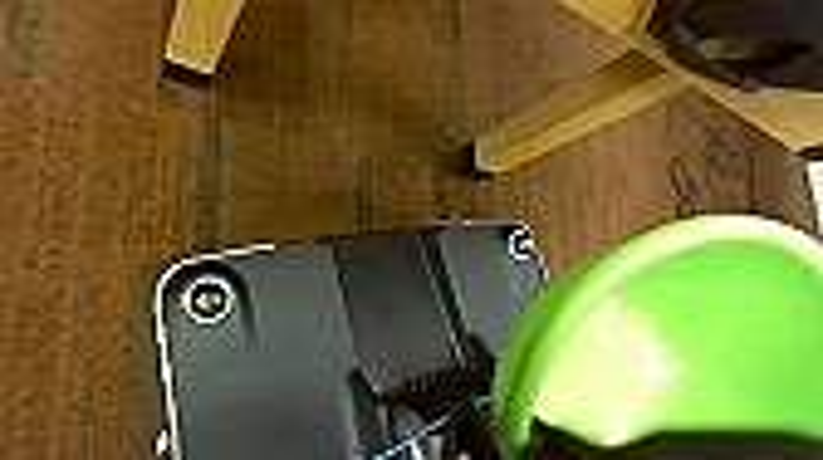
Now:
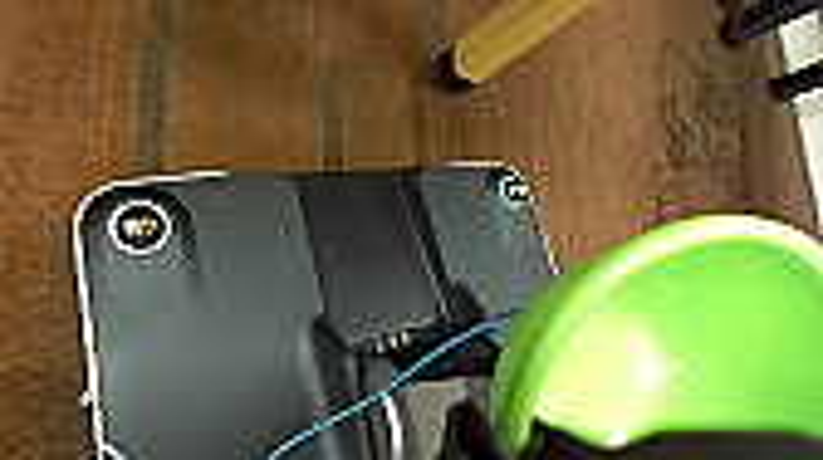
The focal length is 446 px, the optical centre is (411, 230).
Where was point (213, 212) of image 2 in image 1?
[264, 280]
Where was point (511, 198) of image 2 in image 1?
[521, 252]
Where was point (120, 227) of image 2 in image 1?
[192, 301]
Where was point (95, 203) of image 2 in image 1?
[171, 281]
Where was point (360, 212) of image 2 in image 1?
[386, 272]
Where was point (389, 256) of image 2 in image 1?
[412, 311]
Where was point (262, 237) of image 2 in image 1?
[305, 301]
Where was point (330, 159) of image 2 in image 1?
[354, 212]
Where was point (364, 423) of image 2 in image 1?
out of view
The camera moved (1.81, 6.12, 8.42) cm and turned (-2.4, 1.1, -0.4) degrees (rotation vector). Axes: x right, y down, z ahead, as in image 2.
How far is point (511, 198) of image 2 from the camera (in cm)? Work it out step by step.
Match in image 1: (521, 252)
Lens distortion: small
With the camera's turn undone = (521, 252) rotated by (2.4, -1.1, 0.4) degrees = (512, 234)
Disparity in y = 234 − 198 = 36 px
Pixels from centre = 234 − 230 = 4 px
Depth = (focal length × move down − pixels from centre × move ahead) / disparity = (446 × 6.12 − 4 × 8.42) / 36 = (2729.52 − 33.68) / 36 = 2695.84 / 36 = 74.9 cm
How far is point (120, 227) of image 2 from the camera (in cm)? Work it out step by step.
Match in image 1: (192, 301)
Lens distortion: small
With the camera's turn undone = (192, 301) rotated by (2.4, -1.1, 0.4) degrees = (182, 281)
Disparity in x = 182 − 120 = 62 px
Pixels from centre = 182 − 411 = -229 px
Depth = (focal length × move right − pixels from centre × move ahead) / disparity = (446 × 1.81 − (-229) × 8.42) / 62 = (807.26 − (-1928.18)) / 62 = 2735.44 / 62 = 44.1 cm
